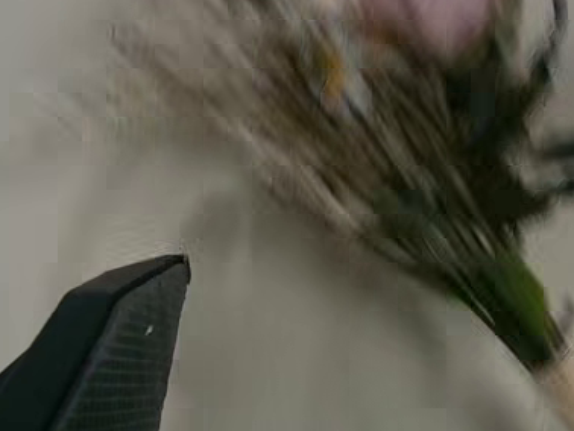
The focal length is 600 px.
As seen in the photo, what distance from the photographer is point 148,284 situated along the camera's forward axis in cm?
8.7

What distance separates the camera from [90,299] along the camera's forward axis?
0.079 metres

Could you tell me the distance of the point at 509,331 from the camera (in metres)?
0.153

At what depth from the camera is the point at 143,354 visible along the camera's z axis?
8.4 centimetres

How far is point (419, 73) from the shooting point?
13.9 centimetres

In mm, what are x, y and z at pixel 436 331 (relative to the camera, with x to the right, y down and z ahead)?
(43, 33, 167)

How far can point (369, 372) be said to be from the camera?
0.547 ft

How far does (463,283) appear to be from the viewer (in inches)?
6.21

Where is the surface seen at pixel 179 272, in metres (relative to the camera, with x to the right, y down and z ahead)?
(-0.018, 0.010, 0.102)

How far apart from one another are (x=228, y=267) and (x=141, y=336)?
3.87 inches

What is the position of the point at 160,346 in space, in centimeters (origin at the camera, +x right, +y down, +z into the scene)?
(-1.9, 2.0, 9.2)

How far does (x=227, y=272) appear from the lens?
0.181m

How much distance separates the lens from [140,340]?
0.270 feet

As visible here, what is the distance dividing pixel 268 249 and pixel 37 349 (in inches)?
4.47
